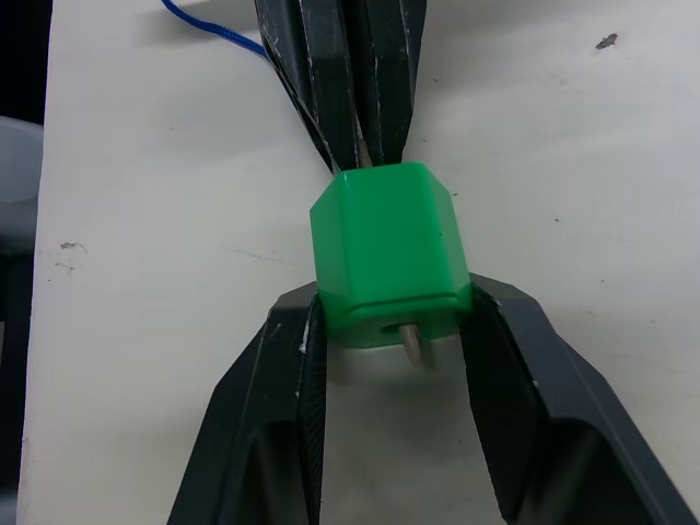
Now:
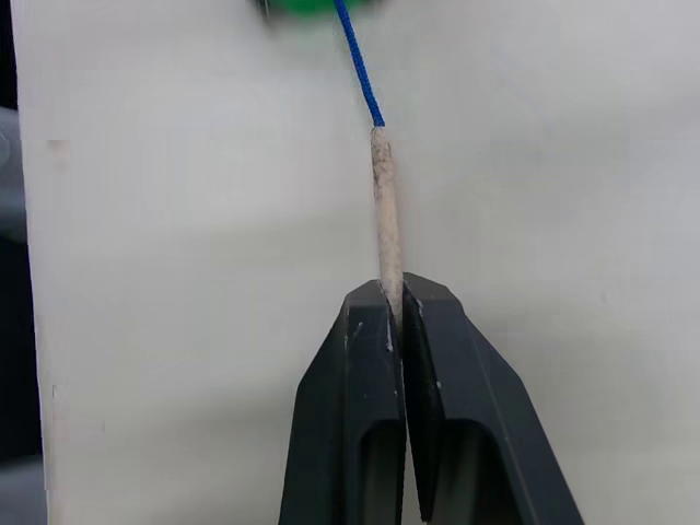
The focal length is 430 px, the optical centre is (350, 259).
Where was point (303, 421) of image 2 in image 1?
on the gripper
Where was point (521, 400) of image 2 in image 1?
on the gripper
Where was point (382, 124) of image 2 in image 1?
moved
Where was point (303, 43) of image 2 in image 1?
hidden
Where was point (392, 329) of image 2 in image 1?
on the gripper
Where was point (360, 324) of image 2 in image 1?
on the gripper
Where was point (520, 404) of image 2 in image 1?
on the gripper
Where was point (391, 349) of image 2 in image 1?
on the gripper
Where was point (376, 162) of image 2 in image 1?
moved
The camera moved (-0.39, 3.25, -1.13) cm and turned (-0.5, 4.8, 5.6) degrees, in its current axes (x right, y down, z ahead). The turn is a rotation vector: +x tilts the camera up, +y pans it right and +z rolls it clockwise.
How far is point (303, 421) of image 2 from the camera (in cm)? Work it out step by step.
In image 1: it moves with the camera, so can't triangulate
Depth ≈ 6.3 cm
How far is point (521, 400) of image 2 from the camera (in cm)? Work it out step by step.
In image 1: it moves with the camera, so can't triangulate
Depth ≈ 6.3 cm
